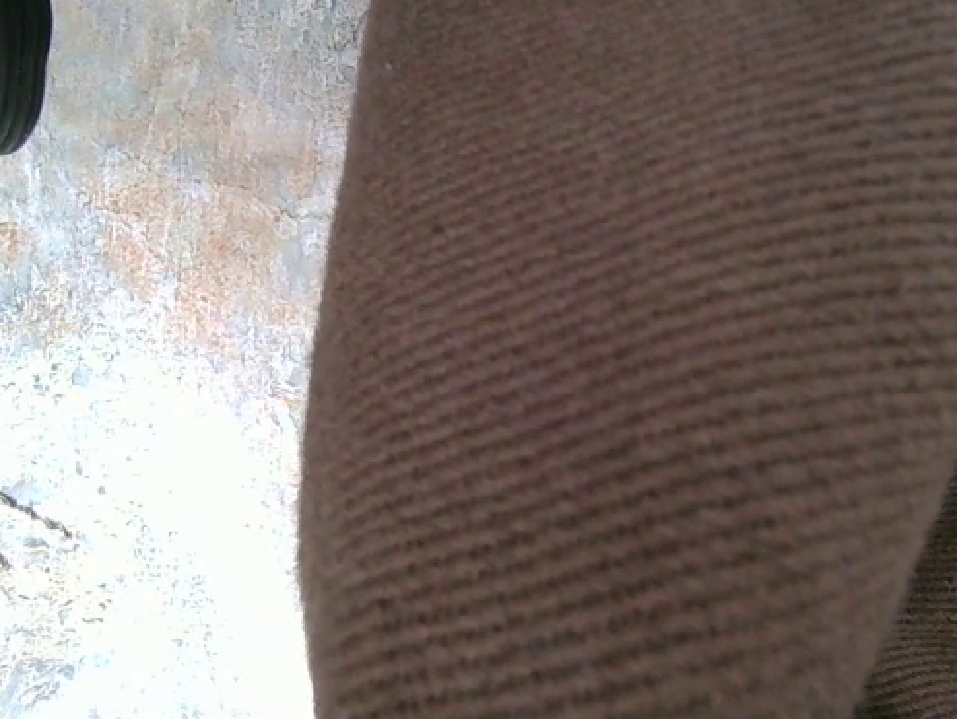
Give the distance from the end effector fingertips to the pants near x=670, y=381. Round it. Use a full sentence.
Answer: The pants near x=670, y=381 sits 6 centimetres from the gripper's fingertips.
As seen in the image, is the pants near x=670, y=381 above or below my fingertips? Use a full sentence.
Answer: The pants near x=670, y=381 appears above the fingertips in the image.
